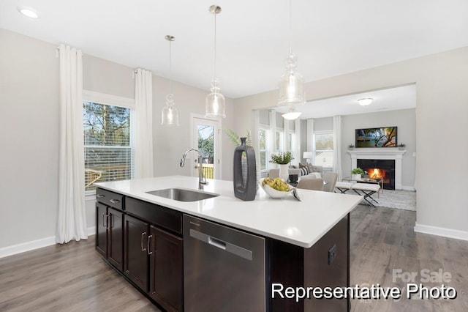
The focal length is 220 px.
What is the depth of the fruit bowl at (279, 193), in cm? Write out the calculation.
Edges: (263, 190), (293, 196)
Real size ≈ 23.6 cm
Apparent size = √((293 − 263)² + (196 − 190)²) = 31 px
Depth = focal length × real size / apparent size = 220 × 23.6 / 31 = 167.5 cm
